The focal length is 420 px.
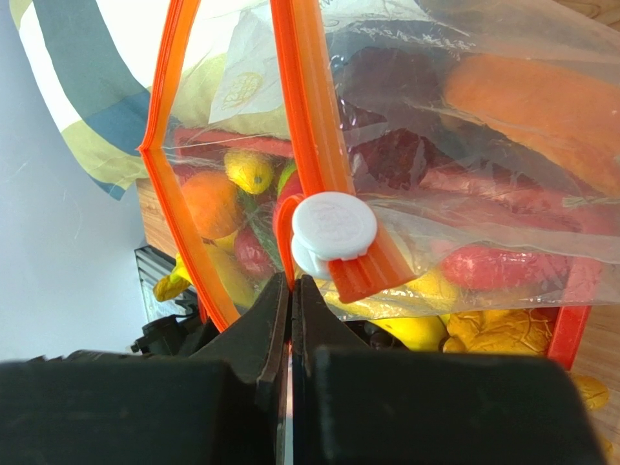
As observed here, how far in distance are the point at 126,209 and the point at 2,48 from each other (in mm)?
350

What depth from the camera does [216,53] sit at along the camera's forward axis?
0.307 meters

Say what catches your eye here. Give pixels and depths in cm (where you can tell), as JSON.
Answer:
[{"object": "orange zipper", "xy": [309, 116]}, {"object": "long orange-rimmed slice", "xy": [580, 116], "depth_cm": 22.0}, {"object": "clear zip-top bag", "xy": [513, 194]}]

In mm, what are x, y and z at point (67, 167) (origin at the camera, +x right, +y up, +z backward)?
(-460, 123, -762)

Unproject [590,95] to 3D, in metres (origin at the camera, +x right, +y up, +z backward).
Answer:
(0.144, 0.071, -0.219)

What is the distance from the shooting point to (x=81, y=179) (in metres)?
0.784

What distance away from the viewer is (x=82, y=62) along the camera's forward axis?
17.00 inches

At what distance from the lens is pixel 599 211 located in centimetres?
22.8

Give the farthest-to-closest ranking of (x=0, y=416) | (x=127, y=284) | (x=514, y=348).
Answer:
(x=127, y=284) > (x=514, y=348) > (x=0, y=416)

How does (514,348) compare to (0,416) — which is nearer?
(0,416)

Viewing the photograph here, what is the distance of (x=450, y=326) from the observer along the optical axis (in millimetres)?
315

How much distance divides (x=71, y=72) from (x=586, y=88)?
49.1 centimetres

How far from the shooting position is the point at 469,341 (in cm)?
29.9

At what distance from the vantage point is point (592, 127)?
0.727 ft

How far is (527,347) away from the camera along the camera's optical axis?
0.903 ft

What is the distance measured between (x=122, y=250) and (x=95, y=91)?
0.506 meters

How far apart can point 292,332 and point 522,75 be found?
7.72 inches

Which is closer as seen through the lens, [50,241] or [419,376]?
[419,376]
